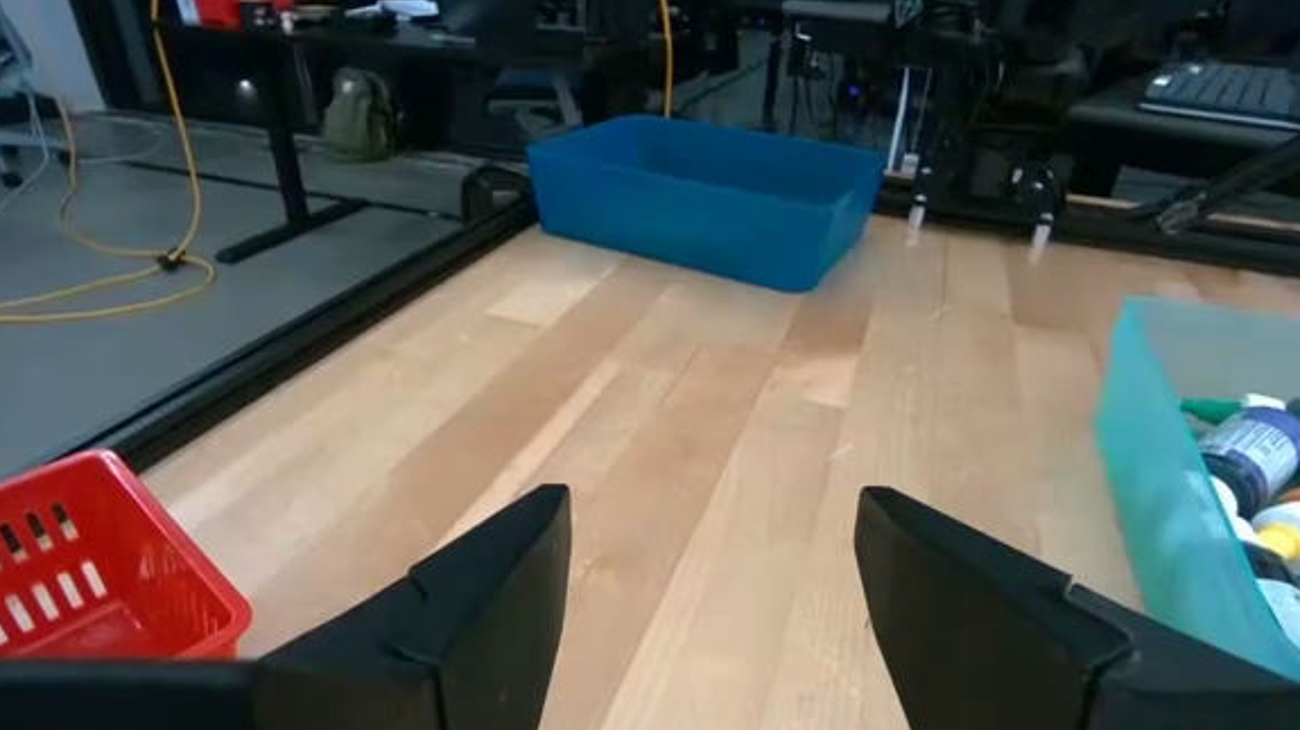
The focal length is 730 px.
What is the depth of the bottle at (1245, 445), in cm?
31.4
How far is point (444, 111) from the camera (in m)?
3.669
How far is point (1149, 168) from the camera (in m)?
0.852
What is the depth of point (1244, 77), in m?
0.893
